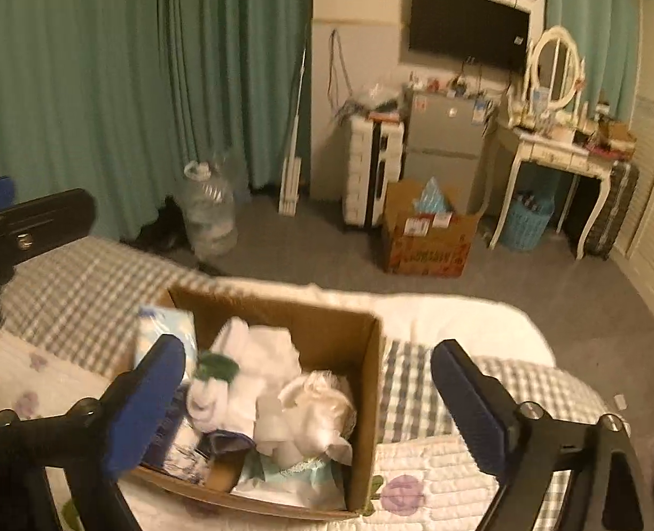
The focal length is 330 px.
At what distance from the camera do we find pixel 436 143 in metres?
1.497

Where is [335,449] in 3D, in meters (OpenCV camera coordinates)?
(0.008, 0.146, 0.231)

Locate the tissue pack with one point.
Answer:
[166, 327]

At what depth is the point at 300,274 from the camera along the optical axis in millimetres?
1545

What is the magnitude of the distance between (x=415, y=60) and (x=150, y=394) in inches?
78.40

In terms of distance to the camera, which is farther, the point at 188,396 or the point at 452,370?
the point at 188,396

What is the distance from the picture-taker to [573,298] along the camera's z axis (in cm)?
144.1

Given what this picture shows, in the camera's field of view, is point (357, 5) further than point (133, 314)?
Yes

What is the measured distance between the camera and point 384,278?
1.540 m

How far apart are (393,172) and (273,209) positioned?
0.810m

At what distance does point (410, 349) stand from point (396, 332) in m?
0.063

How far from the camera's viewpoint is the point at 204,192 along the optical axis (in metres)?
1.448

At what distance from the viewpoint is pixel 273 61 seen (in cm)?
169.6

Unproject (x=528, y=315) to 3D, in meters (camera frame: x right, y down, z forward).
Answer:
(0.973, 0.251, 1.361)

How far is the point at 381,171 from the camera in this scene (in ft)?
5.182

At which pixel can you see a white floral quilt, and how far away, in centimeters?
[418, 520], 23.2 centimeters

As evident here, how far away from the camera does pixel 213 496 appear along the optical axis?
180 mm

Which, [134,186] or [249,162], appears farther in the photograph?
[249,162]

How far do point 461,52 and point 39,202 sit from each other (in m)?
2.006
